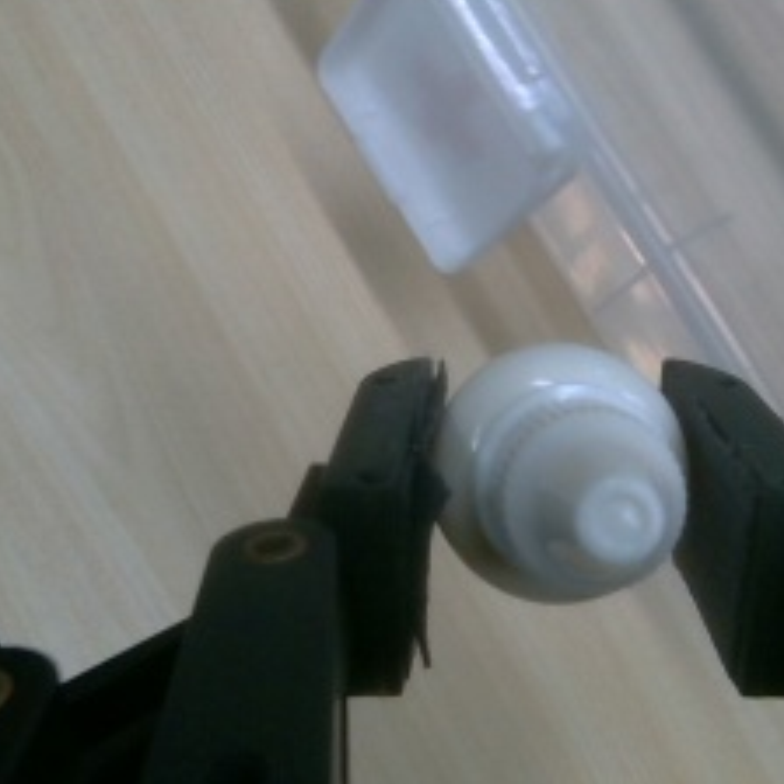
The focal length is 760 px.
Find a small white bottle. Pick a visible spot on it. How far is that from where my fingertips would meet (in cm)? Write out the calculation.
Where the fingertips would meet: pixel (534, 425), depth ≈ 11.2 cm
Small white bottle: pixel (561, 456), depth ≈ 7.8 cm
Ahead = object depth − fingertip depth = 7.8 − 11.2 = -3.4 cm
Right of the fingertips ≈ 0.0 cm
Down from the fingertips ≈ 0.1 cm
Straight-line distance = √(ahead² + right² + down²) = √((-3.4)² + 0.0² + 0.1²) = 3.4 cm
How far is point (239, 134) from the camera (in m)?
0.25
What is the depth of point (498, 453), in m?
0.08
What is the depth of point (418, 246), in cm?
25.3
